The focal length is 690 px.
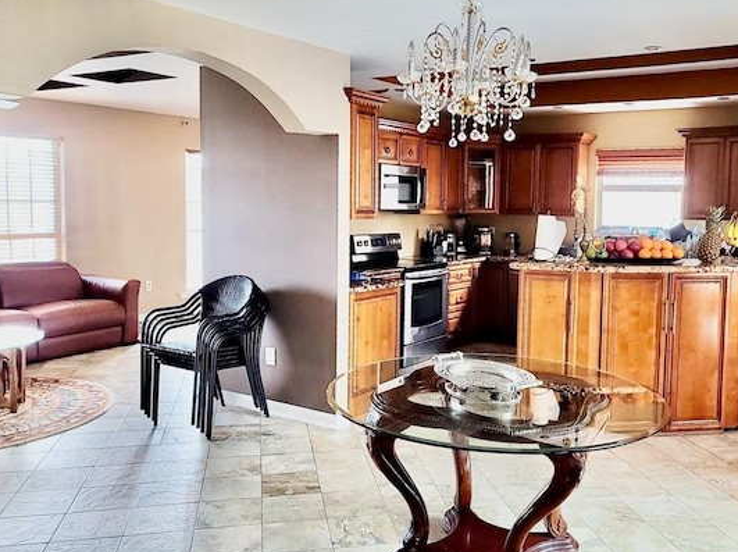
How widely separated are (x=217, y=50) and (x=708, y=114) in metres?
4.87

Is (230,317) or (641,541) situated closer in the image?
(641,541)

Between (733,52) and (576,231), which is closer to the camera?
(733,52)

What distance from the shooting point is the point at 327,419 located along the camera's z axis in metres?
4.69

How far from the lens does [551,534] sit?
2949 millimetres

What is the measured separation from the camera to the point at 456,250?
751 centimetres

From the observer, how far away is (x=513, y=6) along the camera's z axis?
3.35 meters

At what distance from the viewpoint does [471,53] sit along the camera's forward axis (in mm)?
3160

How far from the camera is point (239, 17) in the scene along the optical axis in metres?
3.68

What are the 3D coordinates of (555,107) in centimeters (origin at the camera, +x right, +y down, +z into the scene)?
(177, -160, 652)

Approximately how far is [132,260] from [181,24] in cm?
507

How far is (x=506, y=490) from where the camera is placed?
366 centimetres

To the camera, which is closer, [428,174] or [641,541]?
[641,541]

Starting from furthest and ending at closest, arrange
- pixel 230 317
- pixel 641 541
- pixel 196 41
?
1. pixel 230 317
2. pixel 196 41
3. pixel 641 541

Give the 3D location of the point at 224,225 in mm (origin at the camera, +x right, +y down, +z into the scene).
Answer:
(-1053, -366, 5102)

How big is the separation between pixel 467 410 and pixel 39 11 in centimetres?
235

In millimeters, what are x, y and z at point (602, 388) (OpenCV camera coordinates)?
(1015, 489, 2981)

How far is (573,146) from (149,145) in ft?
15.7

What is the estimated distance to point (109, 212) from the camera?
7802 mm

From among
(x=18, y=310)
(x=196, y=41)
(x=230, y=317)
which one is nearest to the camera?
(x=196, y=41)

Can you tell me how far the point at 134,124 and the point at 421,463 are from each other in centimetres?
571

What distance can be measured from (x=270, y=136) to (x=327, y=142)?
48 cm

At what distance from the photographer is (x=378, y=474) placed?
3.88 meters
